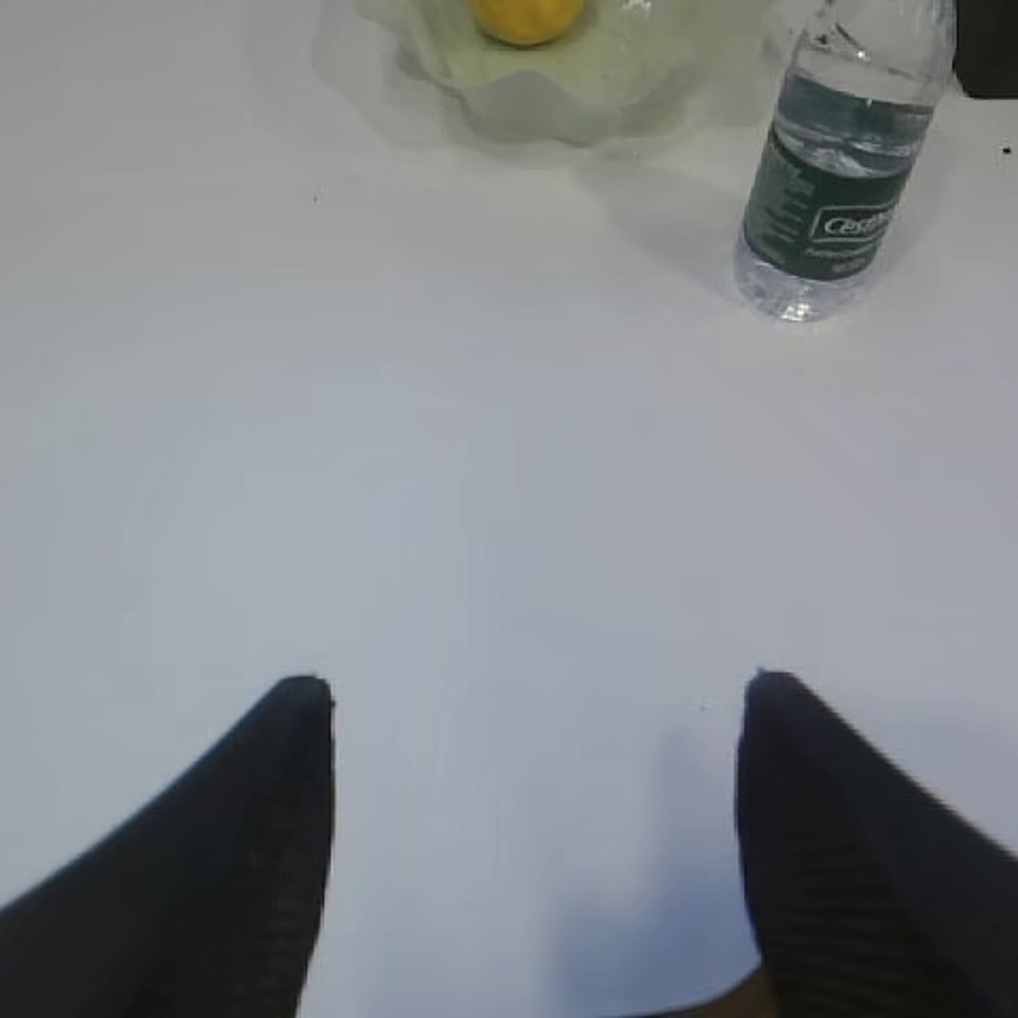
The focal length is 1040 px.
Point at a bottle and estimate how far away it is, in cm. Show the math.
Pixel: (838, 172)
Endpoints: (769, 122), (908, 175)
Apparent span = √((908 - 769)² + (175 - 122)²) = 149 px
True span ≈ 5.7 cm
Depth = focal length × true span / apparent span = 1040 × 5.7 / 149 = 39.8 cm
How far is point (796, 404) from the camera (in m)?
0.439
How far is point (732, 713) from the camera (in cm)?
35.7
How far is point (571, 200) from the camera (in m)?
0.508
